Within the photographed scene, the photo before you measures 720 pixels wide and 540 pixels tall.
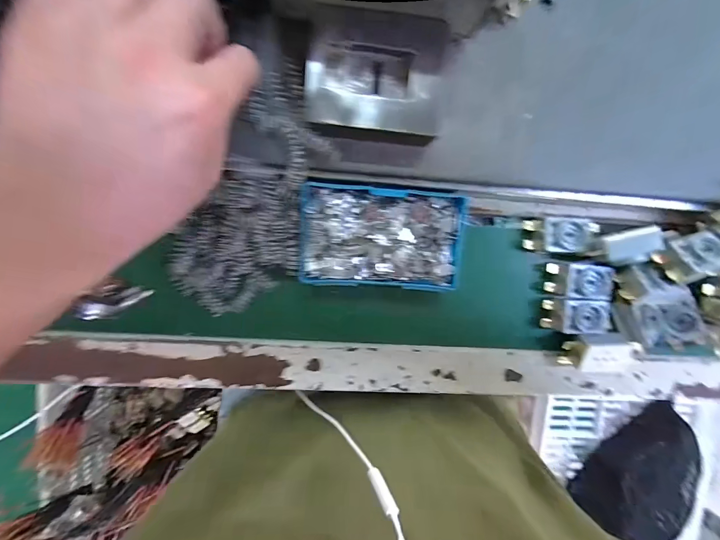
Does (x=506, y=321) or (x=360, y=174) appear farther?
(x=506, y=321)

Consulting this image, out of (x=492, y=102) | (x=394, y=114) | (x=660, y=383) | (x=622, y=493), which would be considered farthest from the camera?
(x=622, y=493)

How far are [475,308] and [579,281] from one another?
0.081m

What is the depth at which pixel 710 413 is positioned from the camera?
2.383ft

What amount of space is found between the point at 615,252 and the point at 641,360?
0.112m

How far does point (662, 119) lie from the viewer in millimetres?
263

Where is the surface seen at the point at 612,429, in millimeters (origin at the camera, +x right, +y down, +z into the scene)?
(392, 248, 529)

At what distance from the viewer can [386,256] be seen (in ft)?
0.835

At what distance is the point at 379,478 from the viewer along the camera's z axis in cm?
20.5

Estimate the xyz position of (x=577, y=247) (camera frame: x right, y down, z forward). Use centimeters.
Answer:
(16.6, -1.7, 25.9)

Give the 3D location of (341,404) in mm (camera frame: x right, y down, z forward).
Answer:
(-16, 115, 296)

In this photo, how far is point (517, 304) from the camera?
281 mm

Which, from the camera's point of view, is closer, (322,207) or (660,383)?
(322,207)

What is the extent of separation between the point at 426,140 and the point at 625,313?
0.209m

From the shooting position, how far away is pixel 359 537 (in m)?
0.213

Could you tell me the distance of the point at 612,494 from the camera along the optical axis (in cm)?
48.1

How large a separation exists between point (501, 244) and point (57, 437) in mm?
811

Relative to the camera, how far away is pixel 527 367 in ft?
0.937

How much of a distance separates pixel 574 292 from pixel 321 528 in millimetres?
244

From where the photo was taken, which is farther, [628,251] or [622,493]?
[622,493]

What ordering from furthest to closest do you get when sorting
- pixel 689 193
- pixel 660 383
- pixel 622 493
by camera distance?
1. pixel 622 493
2. pixel 660 383
3. pixel 689 193

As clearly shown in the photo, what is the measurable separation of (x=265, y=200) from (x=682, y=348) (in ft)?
1.162

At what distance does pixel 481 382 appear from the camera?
11.27 inches
